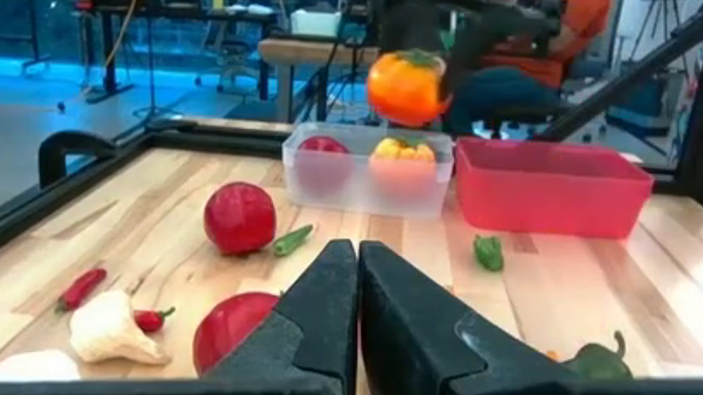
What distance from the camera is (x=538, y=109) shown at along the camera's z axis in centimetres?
216.9

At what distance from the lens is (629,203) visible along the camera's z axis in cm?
58.5

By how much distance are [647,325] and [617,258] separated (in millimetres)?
117

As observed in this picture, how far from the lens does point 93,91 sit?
163.45 inches

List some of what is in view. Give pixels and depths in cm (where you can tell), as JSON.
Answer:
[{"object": "small clear bin", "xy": [368, 170]}, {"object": "red tomato", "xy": [325, 148], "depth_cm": 62.2}]

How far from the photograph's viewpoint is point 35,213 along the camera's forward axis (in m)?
0.530

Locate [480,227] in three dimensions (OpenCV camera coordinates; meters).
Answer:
(0.134, 0.031, 0.605)

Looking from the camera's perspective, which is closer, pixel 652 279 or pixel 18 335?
pixel 18 335

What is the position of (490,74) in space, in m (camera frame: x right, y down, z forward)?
(0.526, -0.471, 2.156)

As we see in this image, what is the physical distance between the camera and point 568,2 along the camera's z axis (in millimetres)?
2119

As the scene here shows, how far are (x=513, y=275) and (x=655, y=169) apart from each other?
1.247 feet

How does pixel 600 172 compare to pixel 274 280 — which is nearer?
pixel 274 280

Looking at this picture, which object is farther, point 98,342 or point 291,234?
point 291,234

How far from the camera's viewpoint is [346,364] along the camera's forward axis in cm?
6.4

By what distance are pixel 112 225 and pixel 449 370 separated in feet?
1.761

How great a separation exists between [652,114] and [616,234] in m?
4.079

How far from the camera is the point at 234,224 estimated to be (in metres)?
0.479

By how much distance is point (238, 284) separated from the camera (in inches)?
18.04
